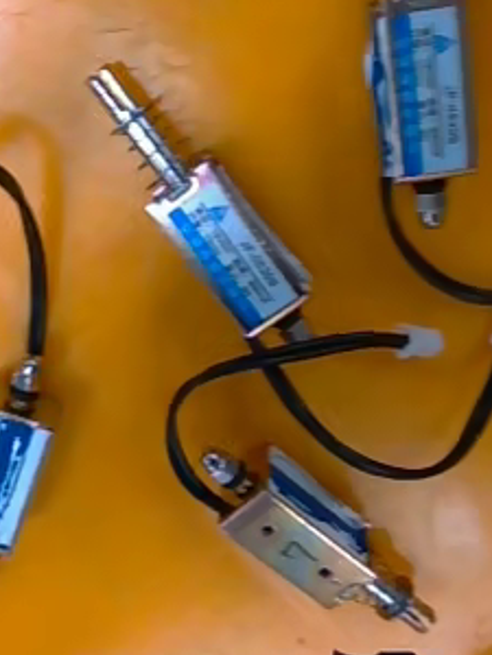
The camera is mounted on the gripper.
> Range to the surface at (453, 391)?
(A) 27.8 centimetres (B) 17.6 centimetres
(B) 17.6 centimetres
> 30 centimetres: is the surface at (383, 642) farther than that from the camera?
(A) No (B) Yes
(A) No
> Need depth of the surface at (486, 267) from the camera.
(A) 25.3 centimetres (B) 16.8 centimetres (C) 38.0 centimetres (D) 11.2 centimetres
(B) 16.8 centimetres
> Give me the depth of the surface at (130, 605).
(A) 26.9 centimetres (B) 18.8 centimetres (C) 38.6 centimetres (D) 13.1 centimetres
(B) 18.8 centimetres
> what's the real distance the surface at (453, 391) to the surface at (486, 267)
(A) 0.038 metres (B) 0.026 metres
(B) 0.026 metres
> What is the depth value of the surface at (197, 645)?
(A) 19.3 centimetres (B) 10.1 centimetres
(A) 19.3 centimetres
